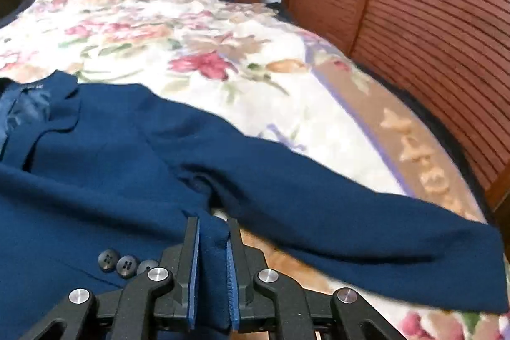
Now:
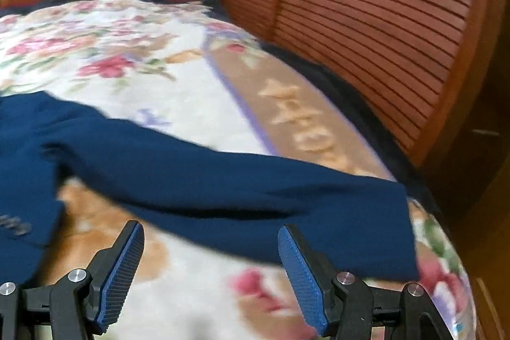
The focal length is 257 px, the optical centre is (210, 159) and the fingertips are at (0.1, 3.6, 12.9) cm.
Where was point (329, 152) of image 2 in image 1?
[447, 194]
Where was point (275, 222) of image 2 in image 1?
[421, 266]
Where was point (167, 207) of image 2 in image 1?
[346, 256]
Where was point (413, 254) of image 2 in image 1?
[505, 293]
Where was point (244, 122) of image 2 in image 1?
[377, 156]
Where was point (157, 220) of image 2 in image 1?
[333, 270]
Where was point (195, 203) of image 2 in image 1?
[372, 251]
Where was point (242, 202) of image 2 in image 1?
[407, 249]
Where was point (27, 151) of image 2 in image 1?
[154, 171]
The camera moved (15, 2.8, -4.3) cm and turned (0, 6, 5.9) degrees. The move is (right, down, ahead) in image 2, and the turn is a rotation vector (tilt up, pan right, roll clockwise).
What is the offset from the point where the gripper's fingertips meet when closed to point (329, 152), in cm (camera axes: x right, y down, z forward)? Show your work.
Same point in image 1: (447, 194)
Lens distortion: too large to triangulate
Depth by eye: about 31.7 cm
Right of the camera: about 16.0 cm
Down from the camera: about -0.9 cm
Offset = (right, down, depth) - fingertips = (16.0, -0.9, 31.7) - (0.1, 3.6, 12.9) = (15.9, -4.5, 18.8) cm
Would closing now pinch that exact spot? no
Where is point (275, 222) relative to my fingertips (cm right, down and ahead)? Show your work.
Same point in image 1: (421, 266)
Lens distortion: too large to triangulate
Depth by eye: about 24.0 cm
Right of the camera: about 6.3 cm
Down from the camera: about 6.2 cm
Offset = (right, down, depth) - fingertips = (6.3, 6.2, 24.0) - (0.1, 3.6, 12.9) = (6.2, 2.6, 11.1) cm
Would closing now pinch that exact spot? no
